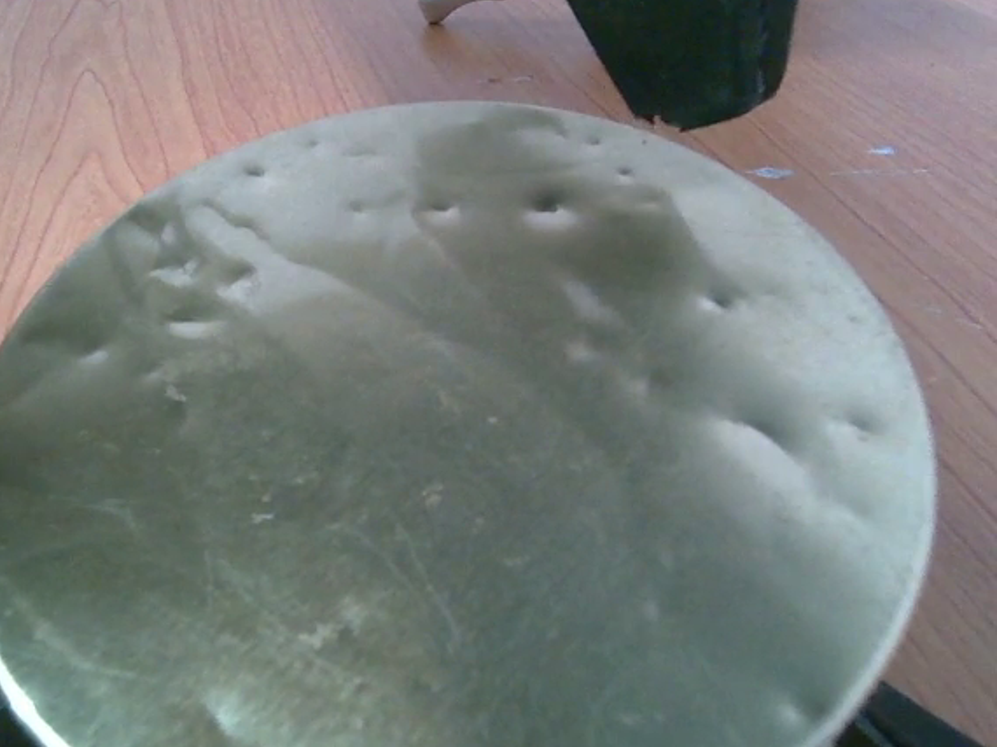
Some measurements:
Measured from the fingertips, the round metal lid is 5 centimetres away.
